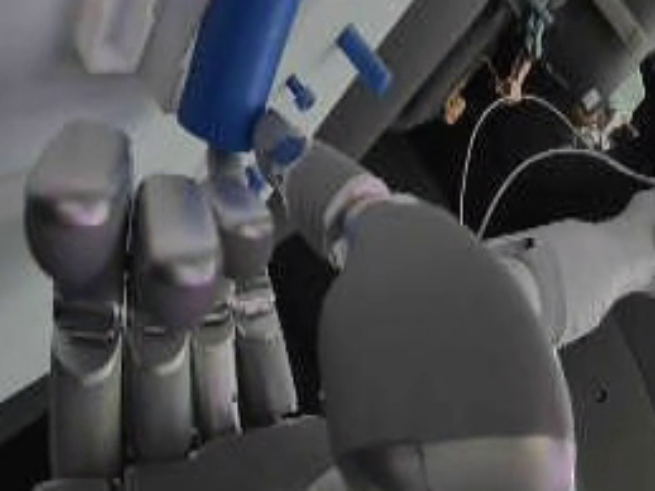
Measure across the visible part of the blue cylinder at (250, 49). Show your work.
True size ≈ 3.0 cm
Endpoints: (200, 32), (279, 59)
Apparent size = √((279 − 200)² + (59 − 32)²) = 83 px
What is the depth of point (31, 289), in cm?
16.4
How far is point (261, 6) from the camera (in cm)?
10.7
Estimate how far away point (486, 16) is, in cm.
119.3
